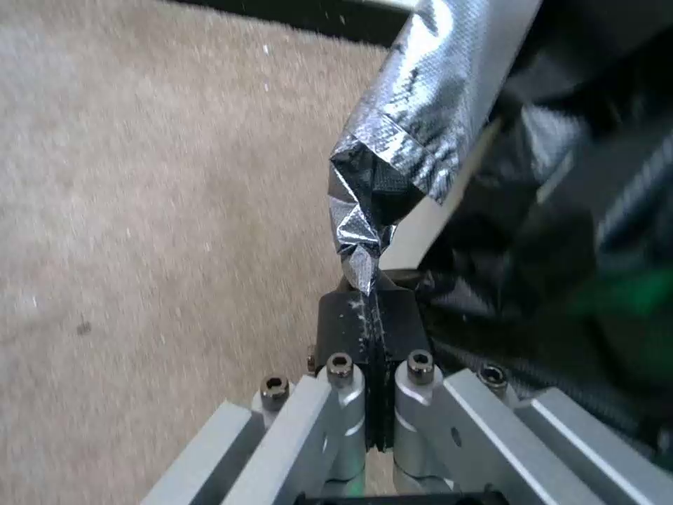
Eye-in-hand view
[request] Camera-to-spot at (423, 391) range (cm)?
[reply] 10.0 cm
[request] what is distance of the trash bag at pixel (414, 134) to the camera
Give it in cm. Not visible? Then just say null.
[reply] 13.0 cm
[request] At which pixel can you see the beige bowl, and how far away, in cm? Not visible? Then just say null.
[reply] null
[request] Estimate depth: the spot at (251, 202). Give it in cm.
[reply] 40.0 cm
